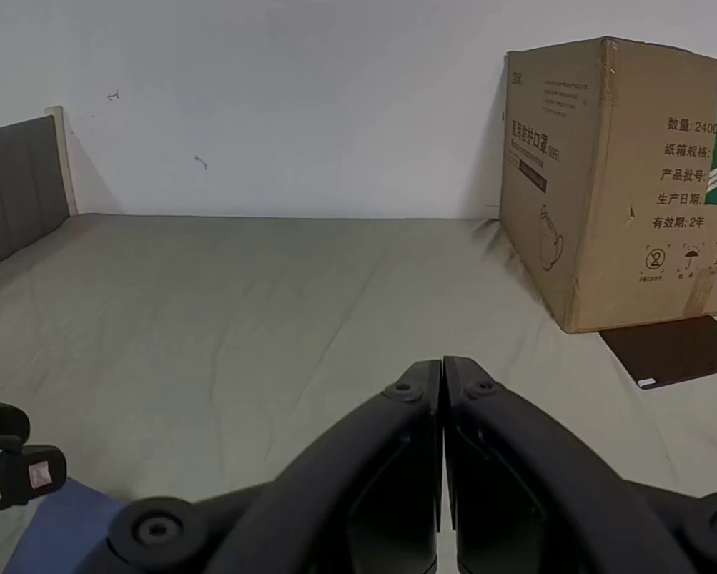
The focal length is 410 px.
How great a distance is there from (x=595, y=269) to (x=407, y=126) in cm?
69.6

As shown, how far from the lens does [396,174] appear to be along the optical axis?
3.731 ft

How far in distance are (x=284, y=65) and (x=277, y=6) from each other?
173 millimetres

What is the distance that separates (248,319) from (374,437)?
68.7 centimetres

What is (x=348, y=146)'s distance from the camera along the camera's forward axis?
1.11m

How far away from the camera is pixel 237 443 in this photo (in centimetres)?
49.5

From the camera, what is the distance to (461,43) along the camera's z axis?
933 millimetres

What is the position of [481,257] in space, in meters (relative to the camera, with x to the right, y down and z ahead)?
(0.288, -0.065, 0.927)

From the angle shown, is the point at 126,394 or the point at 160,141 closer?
the point at 126,394

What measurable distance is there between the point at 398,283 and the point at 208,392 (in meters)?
0.43

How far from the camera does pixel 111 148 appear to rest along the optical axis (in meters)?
1.19

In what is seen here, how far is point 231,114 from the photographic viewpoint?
1.10 metres

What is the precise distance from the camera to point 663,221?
520 mm

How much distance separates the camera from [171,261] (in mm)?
951

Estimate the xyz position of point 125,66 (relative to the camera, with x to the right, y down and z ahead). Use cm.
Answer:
(-78.7, -62.8, 105.0)

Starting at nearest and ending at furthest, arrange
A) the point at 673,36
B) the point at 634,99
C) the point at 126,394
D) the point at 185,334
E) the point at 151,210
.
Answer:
the point at 634,99 < the point at 126,394 < the point at 185,334 < the point at 673,36 < the point at 151,210

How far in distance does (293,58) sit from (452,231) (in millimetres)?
659

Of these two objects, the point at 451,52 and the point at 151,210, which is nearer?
the point at 451,52

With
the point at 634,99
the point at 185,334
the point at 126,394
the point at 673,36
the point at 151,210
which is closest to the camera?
the point at 634,99

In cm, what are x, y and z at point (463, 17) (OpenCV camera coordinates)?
(26.1, -71.9, 89.4)

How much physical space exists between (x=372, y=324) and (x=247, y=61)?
828mm

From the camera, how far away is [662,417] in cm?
43.9
